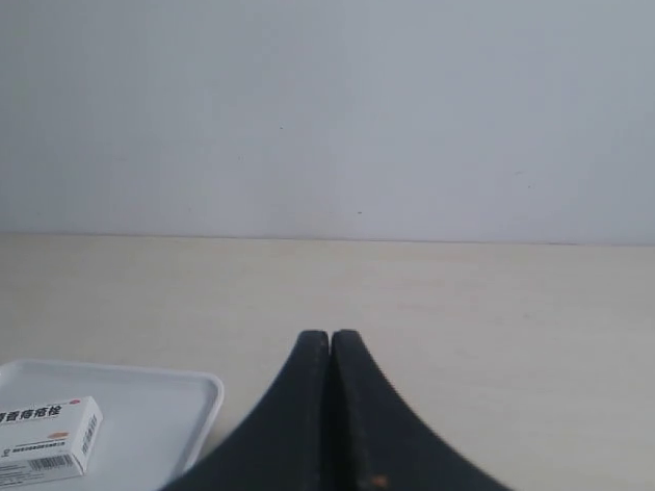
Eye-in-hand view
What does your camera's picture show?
It shows a mostly bare tabletop against a plain wall, with a small printed carton in a tray at the lower left and my dark gripper at the bottom.

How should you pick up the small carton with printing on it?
Grip it gently by two opposite sides so that the light carton isn't crushed.

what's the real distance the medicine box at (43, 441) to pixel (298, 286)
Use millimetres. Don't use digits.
Three hundred seven millimetres.

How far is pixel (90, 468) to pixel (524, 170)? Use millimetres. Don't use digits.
Five hundred forty-two millimetres.

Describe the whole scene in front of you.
A pale, wood-coloured surface stretches back to a plain light grey wall. At the lower left, a small white box with printed Chinese characters sits in a light grey tray, partly cut off by the edge of the view. My dark gripper reaches in from the bottom centre, and the rest of the surface is empty.

